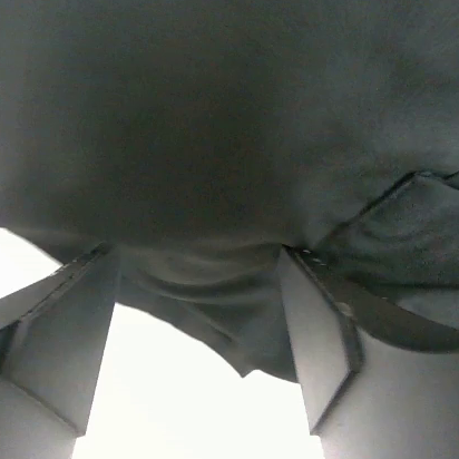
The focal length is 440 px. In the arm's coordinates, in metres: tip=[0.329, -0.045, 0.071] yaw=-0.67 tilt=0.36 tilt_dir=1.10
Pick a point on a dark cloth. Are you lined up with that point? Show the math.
Dark cloth: pixel (195, 101)
Spot straight below the gripper: (201, 233)
Offset right in the image ≈ -0.001 m
Offset up in the image ≈ 0.048 m
Image right, in the arm's axes = (cos(yaw), sin(yaw)) = (cos(-0.67), sin(-0.67)) = (0.784, -0.621)
Image up, in the arm's axes = (-sin(yaw), cos(yaw)) = (0.621, 0.784)
Move = offset right * image right + offset up * image up = -0.001 * (0.784, -0.621) + 0.048 * (0.621, 0.784) = (0.029, 0.038) m
New position = tip + move = (0.329, -0.045) + (0.029, 0.038) = (0.358, -0.007) m
Distance to move = sqrt(0.029^2 + 0.038^2) = 0.048 m
Lined up (within 0.02 m)? 0.048 >= 0.02, so no
